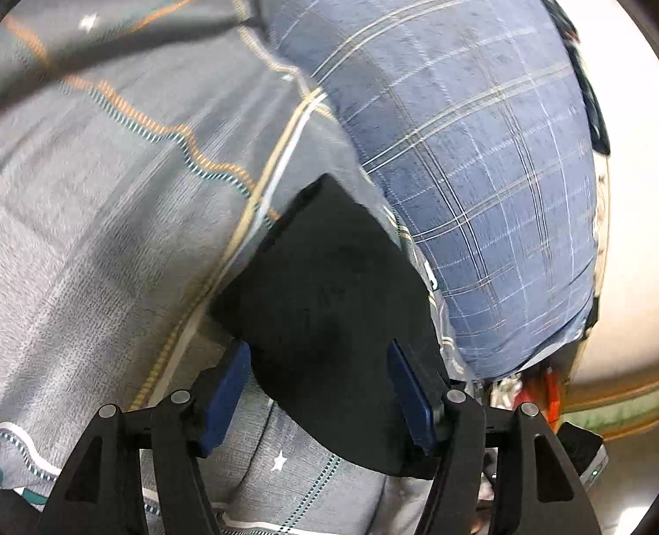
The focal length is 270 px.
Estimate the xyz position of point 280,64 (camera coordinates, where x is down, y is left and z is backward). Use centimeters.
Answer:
(-24.0, 5.4, -24.7)

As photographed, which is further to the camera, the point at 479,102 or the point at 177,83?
the point at 479,102

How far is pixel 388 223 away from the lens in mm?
361

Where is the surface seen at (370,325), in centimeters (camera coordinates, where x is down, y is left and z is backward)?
(4.0, -2.9, -18.3)

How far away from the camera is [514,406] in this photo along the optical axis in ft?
2.15

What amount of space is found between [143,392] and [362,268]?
0.15 m

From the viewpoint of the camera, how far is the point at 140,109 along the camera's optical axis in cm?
11.8

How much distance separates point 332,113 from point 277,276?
26.8 centimetres

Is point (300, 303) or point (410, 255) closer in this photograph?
point (300, 303)

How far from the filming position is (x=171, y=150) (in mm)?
130

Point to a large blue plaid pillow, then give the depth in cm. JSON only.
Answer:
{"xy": [483, 161], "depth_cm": 33.6}

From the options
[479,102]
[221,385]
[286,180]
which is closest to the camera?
[221,385]

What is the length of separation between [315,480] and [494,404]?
761 mm

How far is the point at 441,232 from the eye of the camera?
0.42 metres

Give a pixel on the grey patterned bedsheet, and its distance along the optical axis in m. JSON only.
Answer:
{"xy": [90, 248], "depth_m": 0.087}

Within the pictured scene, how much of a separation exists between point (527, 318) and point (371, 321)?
58.7 centimetres

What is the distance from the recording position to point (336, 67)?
28.2cm

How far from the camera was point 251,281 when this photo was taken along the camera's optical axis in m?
0.14

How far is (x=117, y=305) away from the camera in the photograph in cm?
9.6

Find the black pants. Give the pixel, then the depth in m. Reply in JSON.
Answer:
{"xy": [331, 310], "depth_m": 0.160}
